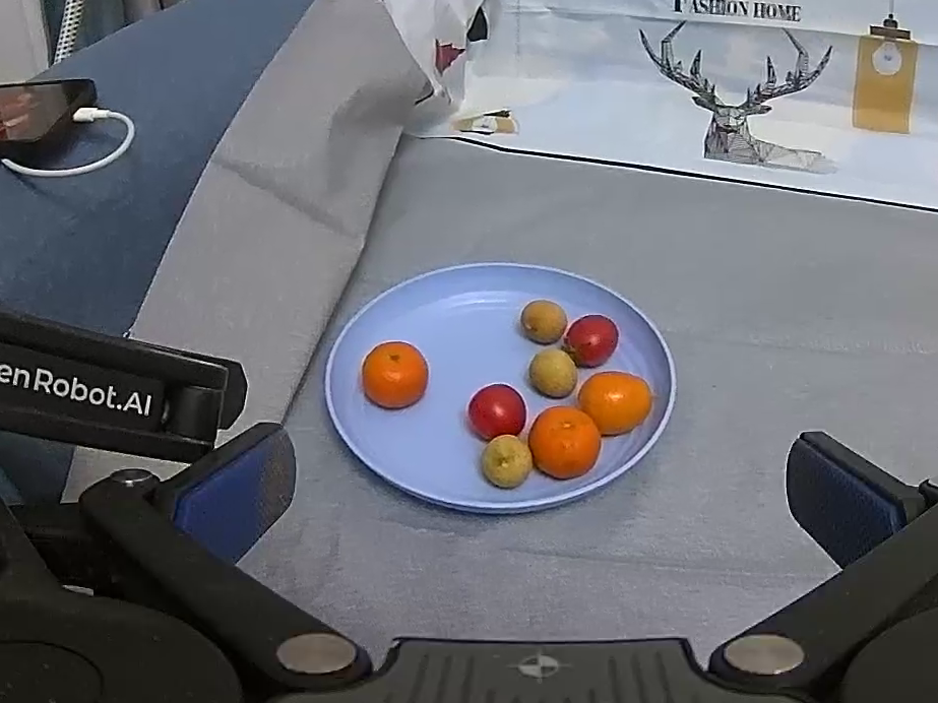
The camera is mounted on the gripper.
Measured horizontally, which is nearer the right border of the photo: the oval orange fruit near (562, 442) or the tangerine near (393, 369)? The oval orange fruit
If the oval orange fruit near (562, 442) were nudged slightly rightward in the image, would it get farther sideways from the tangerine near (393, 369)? Yes
